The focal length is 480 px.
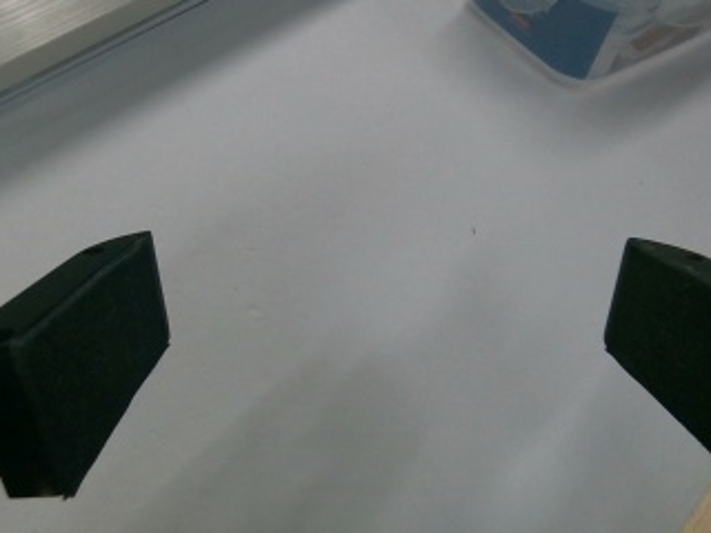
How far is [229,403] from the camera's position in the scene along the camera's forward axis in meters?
0.134

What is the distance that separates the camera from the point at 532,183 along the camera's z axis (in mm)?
175

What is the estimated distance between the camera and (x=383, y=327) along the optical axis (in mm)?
146

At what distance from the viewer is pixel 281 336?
0.473 ft

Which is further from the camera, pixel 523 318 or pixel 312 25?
pixel 312 25

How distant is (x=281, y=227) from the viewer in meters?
0.164

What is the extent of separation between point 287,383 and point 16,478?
7.8 cm

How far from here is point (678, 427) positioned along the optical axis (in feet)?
0.432

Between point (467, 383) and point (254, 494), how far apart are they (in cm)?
6.5

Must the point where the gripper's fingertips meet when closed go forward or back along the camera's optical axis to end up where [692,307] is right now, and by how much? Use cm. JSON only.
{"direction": "back", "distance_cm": 3.5}

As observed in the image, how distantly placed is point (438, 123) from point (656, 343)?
0.128 m

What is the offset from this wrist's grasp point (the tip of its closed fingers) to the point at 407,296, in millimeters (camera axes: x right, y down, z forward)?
(7, 3, 39)

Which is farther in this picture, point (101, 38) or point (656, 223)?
point (101, 38)

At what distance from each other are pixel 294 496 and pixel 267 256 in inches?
2.88

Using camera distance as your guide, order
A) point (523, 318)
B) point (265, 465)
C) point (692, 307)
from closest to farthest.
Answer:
point (692, 307) → point (265, 465) → point (523, 318)

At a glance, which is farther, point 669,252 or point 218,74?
point 218,74

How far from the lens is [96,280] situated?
0.074 m

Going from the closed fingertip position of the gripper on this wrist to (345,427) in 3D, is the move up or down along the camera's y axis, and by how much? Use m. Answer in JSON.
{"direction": "down", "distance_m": 0.037}

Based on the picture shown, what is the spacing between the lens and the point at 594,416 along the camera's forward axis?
133 mm

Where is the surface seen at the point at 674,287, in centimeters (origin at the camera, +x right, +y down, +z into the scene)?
(5.3, 0.4, 8.0)

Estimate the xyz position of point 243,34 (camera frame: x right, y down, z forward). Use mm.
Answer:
(-51, -106, 217)

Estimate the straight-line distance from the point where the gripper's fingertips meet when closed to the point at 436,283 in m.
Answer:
0.044

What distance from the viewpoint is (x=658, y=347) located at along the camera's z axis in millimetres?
84

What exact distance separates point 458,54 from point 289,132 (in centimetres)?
8.5

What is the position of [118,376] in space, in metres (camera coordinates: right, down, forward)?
(-0.039, 0.018, 0.079)

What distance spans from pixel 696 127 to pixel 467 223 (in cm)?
10.7

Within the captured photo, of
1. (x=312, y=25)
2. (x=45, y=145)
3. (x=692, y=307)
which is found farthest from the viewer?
(x=312, y=25)
